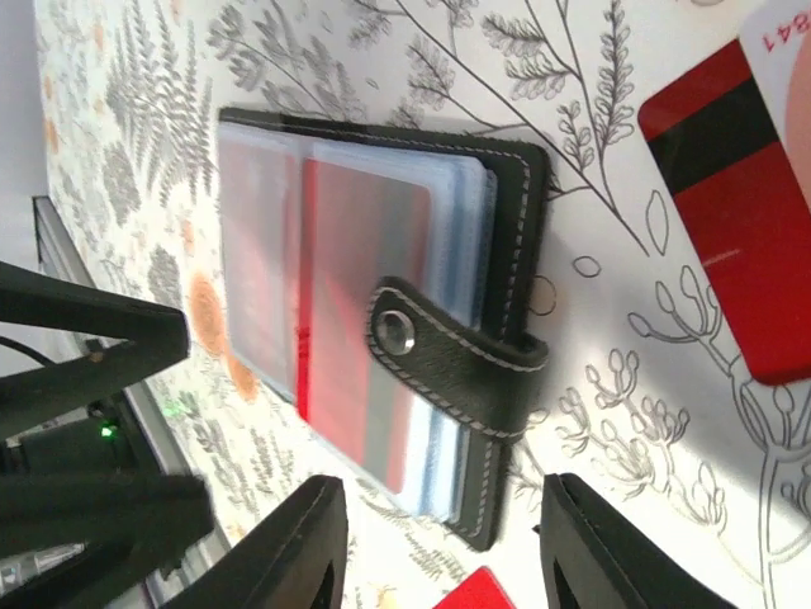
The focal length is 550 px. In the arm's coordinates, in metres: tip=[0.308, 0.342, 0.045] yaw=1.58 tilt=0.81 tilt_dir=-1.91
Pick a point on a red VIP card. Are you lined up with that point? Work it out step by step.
Red VIP card: at (703, 119)
Going straight down, the gripper lands at: (573, 437)
Offset right in the picture ≈ 0.025 m
Offset up in the picture ≈ 0.065 m
Picture right, in the arm's axes = (cos(yaw), sin(yaw)) = (cos(1.58), sin(1.58)) = (-0.009, 1.000)
Picture up, in the arm's axes = (-sin(yaw), cos(yaw)) = (-1.000, -0.009)
Move = offset right · picture right + offset up · picture up = 0.025 · (-0.009, 1.000) + 0.065 · (-1.000, -0.009) = (-0.065, 0.024) m
Goal = tip + move = (0.308, 0.342) + (-0.065, 0.024) = (0.243, 0.366) m
Length of the move = √((-0.065)² + 0.024²) = 0.069 m
Lined up (within 0.02 m)? 0.069 ≥ 0.02, so no
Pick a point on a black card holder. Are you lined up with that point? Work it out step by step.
Black card holder: at (472, 368)
Going straight down, the gripper lands at: (573, 437)
Offset right in the picture ≈ -0.008 m
Offset up in the picture ≈ 0.020 m
Picture right, in the arm's axes = (cos(yaw), sin(yaw)) = (cos(1.58), sin(1.58)) = (-0.009, 1.000)
Picture up, in the arm's axes = (-sin(yaw), cos(yaw)) = (-1.000, -0.009)
Move = offset right · picture right + offset up · picture up = -0.008 · (-0.009, 1.000) + 0.020 · (-1.000, -0.009) = (-0.020, -0.008) m
Goal = tip + move = (0.308, 0.342) + (-0.020, -0.008) = (0.288, 0.334) m
Length of the move = √((-0.020)² + (-0.008)²) = 0.022 m
Lined up (within 0.02 m)? 0.022 ≥ 0.02, so no
